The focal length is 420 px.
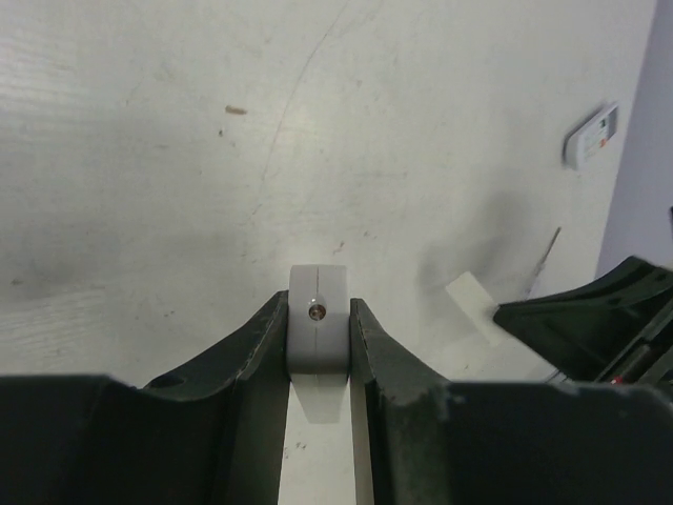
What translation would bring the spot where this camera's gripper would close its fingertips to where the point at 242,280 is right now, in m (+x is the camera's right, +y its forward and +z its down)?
(-0.047, 0.086, -0.004)

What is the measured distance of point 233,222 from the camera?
22.4 cm

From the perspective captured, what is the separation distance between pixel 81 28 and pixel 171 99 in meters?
0.041

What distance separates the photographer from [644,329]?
274 mm

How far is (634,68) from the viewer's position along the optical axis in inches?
24.35

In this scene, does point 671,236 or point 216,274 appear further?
point 671,236

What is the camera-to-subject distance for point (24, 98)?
153mm

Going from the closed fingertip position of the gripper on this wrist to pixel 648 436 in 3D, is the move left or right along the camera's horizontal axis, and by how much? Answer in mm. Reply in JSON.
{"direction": "right", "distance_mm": 29}

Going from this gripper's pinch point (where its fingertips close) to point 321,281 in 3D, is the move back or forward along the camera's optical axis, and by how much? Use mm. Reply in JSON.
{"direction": "back", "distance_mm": 18}

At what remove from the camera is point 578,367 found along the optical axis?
299 millimetres

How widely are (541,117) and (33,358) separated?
1.587 feet

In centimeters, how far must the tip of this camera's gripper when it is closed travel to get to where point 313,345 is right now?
2.8

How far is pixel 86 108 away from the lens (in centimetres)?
16.7

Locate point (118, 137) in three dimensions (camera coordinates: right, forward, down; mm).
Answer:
(-93, 177, -52)

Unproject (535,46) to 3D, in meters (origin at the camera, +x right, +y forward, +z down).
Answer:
(0.198, 0.402, -0.207)

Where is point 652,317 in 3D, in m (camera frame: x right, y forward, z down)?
(0.214, 0.275, 0.040)

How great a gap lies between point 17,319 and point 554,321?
12.56 inches

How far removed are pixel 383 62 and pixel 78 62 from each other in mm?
180

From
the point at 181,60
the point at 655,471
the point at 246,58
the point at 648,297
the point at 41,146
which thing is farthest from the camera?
the point at 648,297

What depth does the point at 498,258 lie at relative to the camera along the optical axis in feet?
1.483

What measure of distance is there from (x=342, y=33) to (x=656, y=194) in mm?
675

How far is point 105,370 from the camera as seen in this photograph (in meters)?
0.196

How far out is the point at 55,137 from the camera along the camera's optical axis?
16.2 cm

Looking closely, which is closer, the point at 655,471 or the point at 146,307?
the point at 655,471

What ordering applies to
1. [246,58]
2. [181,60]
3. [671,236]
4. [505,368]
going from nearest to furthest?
[181,60] → [246,58] → [505,368] → [671,236]

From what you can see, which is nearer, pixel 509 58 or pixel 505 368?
pixel 509 58

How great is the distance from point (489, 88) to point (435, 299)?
0.193 m
